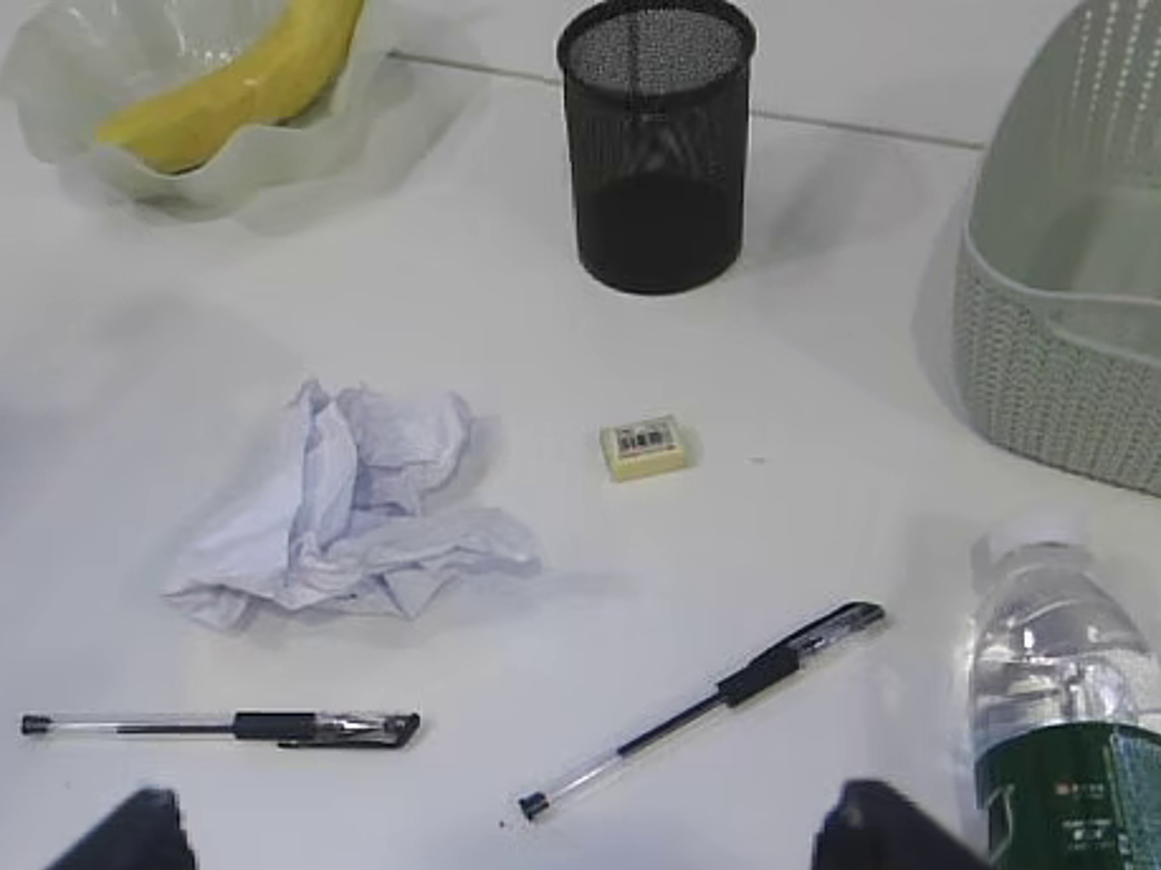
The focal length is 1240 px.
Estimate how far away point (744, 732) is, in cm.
43.8
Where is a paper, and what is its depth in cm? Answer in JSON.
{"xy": [332, 532], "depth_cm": 45.1}
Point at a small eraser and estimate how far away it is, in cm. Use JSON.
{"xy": [641, 448], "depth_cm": 51.1}
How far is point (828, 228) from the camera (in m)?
0.60
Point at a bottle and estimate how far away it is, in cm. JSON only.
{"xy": [1086, 790], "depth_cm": 35.1}
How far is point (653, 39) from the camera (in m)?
0.56
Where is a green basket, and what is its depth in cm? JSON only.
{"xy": [1136, 259], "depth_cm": 55.5}
